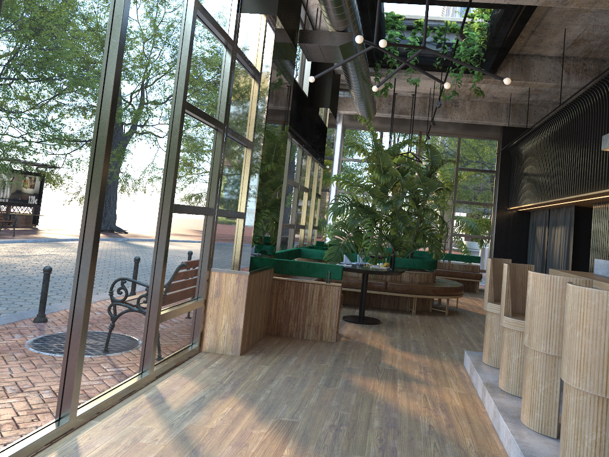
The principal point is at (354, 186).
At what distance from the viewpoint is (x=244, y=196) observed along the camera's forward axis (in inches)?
198

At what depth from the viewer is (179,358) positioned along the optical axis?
14.7ft

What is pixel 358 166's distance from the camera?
13296mm

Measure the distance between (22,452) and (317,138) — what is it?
6.91 metres

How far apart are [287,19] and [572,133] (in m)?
5.06

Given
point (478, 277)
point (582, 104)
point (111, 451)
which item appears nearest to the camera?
point (111, 451)

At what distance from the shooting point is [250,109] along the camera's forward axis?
5.10m

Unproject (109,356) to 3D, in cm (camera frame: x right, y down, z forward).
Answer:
(-160, 111, 345)

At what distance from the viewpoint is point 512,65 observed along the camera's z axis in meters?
8.94

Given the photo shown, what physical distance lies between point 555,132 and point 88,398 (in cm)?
822

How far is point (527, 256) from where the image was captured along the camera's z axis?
12272 millimetres

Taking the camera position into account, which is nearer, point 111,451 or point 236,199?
point 111,451

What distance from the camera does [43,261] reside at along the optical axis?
107 inches

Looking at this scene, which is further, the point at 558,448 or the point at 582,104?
the point at 582,104

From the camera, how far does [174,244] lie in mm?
4306

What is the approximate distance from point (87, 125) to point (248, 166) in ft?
7.01

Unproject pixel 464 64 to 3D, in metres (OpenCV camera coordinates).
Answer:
(0.93, -1.03, 4.48)

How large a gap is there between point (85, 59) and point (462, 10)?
746 centimetres

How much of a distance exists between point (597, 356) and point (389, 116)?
10547 millimetres

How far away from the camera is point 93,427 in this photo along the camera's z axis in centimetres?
307

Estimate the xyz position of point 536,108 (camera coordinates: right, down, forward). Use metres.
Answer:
(4.20, -1.81, 12.19)

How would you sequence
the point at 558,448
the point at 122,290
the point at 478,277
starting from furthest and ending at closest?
the point at 478,277 → the point at 122,290 → the point at 558,448

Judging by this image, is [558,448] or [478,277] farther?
[478,277]
